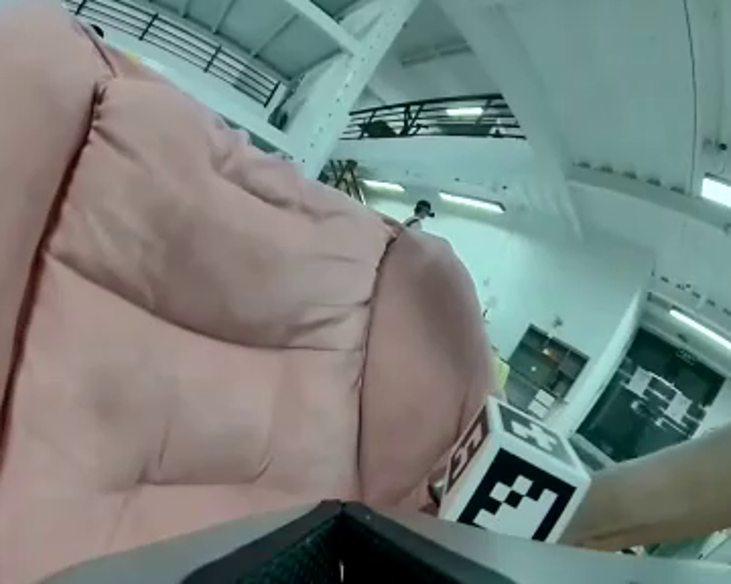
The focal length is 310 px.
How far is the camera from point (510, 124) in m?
3.90

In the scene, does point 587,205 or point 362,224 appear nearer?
point 362,224

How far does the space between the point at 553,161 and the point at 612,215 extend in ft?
4.15

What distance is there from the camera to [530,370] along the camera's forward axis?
3641 millimetres

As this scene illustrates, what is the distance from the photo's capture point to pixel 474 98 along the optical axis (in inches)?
165.40

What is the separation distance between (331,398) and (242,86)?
7326 millimetres

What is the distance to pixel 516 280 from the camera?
162.60 inches

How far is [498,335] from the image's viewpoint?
404.3 centimetres

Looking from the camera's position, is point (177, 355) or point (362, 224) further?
point (362, 224)

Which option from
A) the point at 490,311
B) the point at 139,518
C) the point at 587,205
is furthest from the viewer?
the point at 490,311

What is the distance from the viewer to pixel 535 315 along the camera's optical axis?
384.1cm

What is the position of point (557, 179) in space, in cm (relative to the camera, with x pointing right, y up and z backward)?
(197.8, 122.4, -295.9)

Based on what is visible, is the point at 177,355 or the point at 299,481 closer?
the point at 177,355

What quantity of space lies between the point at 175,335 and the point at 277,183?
17.5 centimetres

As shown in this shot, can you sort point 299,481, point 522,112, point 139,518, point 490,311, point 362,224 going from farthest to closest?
point 490,311, point 522,112, point 362,224, point 299,481, point 139,518

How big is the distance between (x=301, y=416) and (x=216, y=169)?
0.25m

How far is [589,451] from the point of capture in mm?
4597

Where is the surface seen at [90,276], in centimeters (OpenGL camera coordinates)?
(-20.2, 2.0, -18.1)

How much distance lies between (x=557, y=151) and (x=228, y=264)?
11.163 ft

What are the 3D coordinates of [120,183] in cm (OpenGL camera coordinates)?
(-18.3, 9.2, -19.5)

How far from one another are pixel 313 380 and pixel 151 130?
280 millimetres

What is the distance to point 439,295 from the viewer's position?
0.41m

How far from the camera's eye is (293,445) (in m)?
0.28
